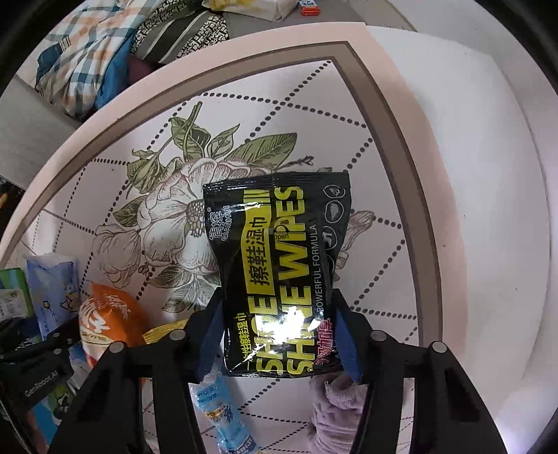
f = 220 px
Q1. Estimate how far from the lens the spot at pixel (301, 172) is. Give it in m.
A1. 0.120 metres

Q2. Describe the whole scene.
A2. A black packet with yellow lettering lies on a pale, rounded surface decorated with flowers and dotted lines. Colourful packets and a soft lilac item sit near the lower edge, and patterned fabric is bunched up at the top left. Two dark gripper fingers reach in from the bottom.

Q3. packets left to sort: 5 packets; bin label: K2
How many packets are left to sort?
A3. There are 5 packets left to sort.

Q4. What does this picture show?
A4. It shows a black packet of shoe wipes lying on a pale surface with a flower design, with dark gripper fingers in front of it.

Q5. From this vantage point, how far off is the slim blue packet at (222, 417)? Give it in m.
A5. 0.104 metres

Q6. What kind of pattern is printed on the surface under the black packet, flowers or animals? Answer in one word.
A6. Flowers

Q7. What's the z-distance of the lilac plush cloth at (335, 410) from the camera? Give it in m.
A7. 0.096 metres

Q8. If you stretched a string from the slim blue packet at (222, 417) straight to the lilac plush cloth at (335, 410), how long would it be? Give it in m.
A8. 0.078 metres

